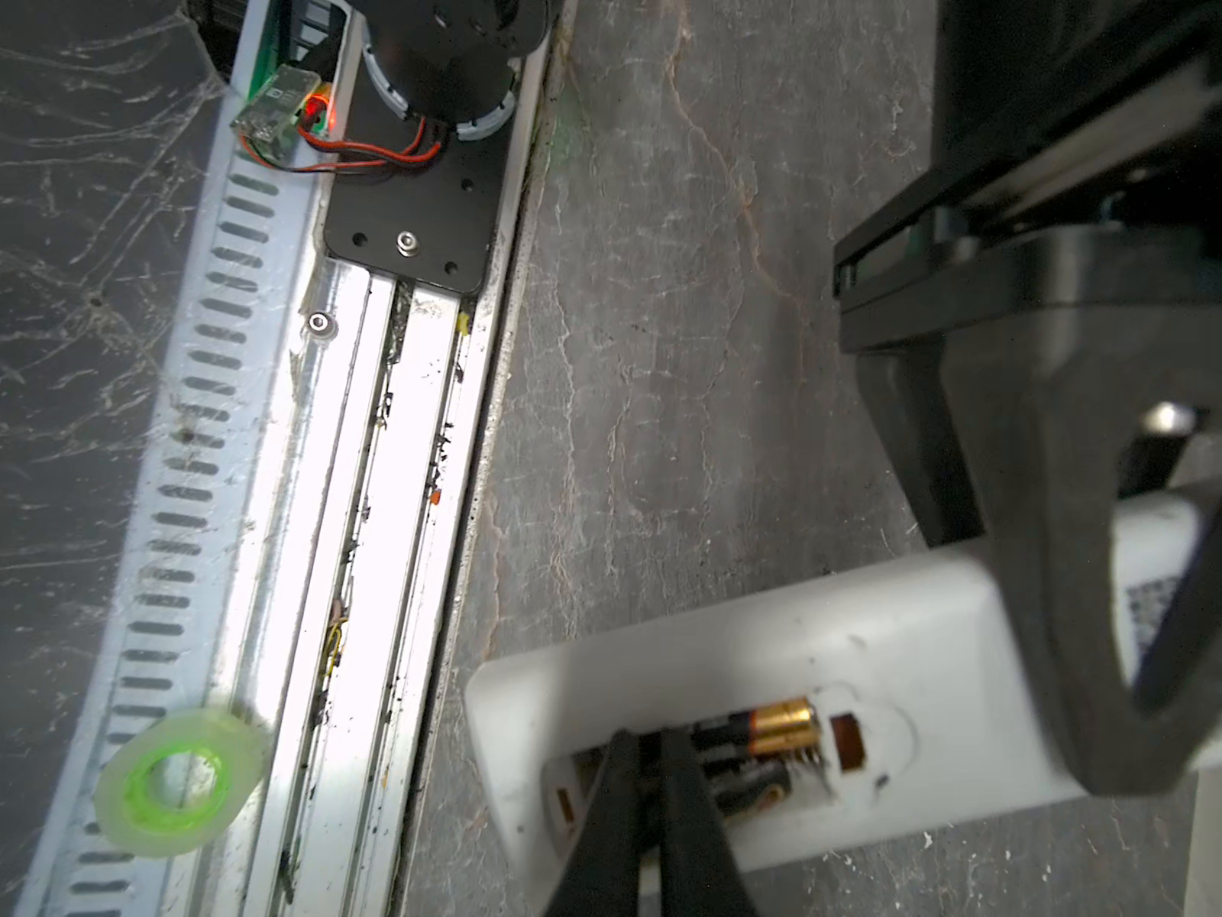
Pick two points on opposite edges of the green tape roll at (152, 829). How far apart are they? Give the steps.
Real span: about 5.0 cm
Edge pixels: (135, 736), (226, 827)
Span in pixels = sqrt((226 - 135)^2 + (827 - 736)^2) = 129 px
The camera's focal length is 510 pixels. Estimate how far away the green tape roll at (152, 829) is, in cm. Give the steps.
Depth = focal length * real span / span in pixels = 510 * 5.0 / 129 = 19.8 cm
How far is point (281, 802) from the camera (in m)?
0.233
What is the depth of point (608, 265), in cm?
29.1
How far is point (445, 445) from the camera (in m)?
0.263
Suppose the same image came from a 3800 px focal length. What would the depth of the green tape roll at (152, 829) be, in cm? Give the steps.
Depth = focal length * real span / span in pixels = 3800 * 5.0 / 129 = 147.3 cm
